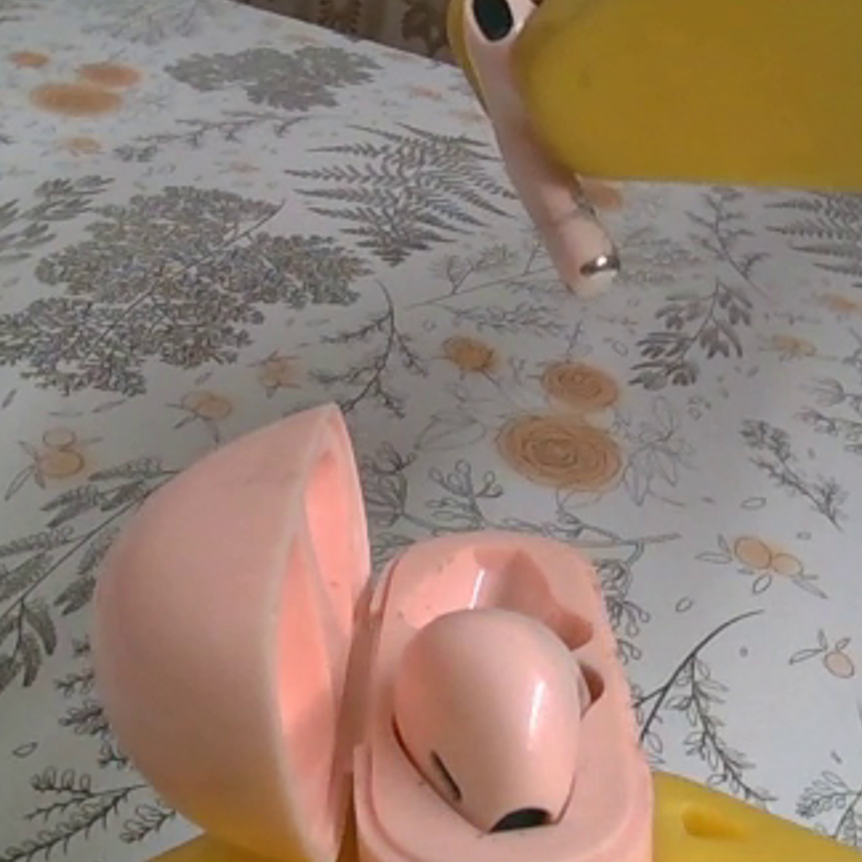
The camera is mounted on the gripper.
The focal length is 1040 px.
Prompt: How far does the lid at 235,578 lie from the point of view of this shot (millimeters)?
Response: Roughly 64 mm.

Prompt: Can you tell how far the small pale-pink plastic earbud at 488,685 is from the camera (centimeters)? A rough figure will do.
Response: Roughly 7 cm.

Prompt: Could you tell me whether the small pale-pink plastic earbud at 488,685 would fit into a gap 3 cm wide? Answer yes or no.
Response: Yes.

